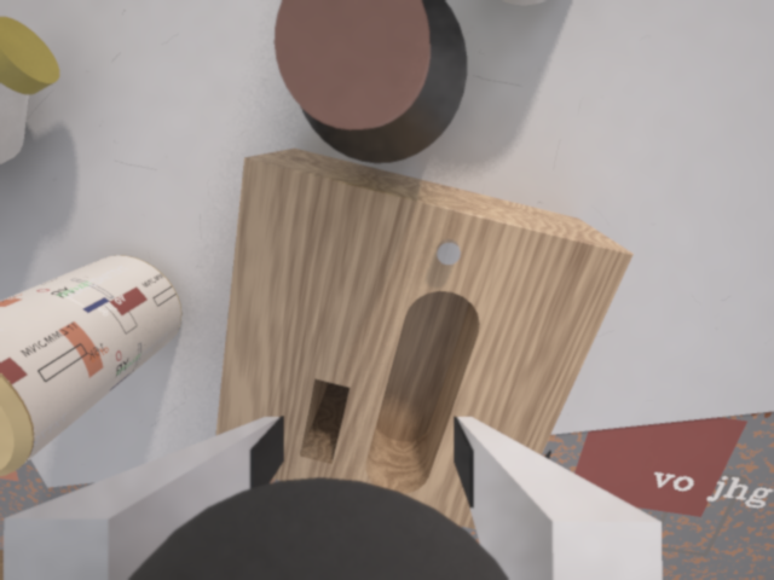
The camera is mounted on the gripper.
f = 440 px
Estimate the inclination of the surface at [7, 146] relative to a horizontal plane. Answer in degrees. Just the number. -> 81
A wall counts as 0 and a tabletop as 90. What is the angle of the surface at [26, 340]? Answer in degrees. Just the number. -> 0
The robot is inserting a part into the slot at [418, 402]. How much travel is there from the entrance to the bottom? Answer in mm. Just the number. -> 41
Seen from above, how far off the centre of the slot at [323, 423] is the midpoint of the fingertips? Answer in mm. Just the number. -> 40
